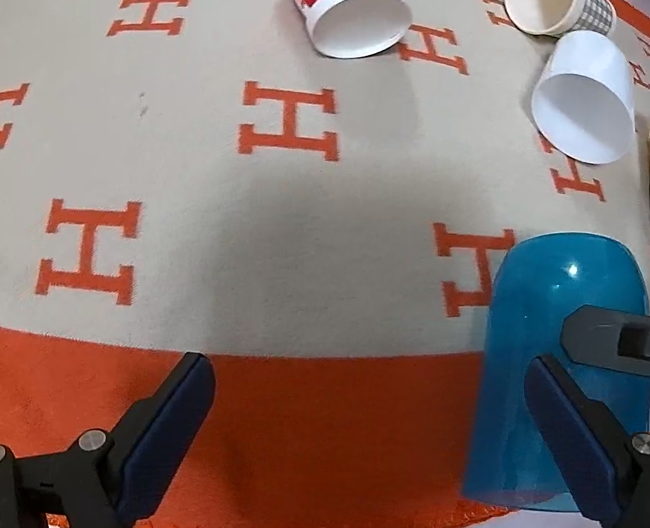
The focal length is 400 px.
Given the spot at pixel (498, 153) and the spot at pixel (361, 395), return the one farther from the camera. the spot at pixel (498, 153)
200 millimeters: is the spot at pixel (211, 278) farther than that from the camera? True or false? false
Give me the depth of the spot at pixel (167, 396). 92 millimeters
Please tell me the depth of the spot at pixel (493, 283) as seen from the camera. 175 millimeters
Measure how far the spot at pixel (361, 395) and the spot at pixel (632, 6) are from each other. 663 millimeters
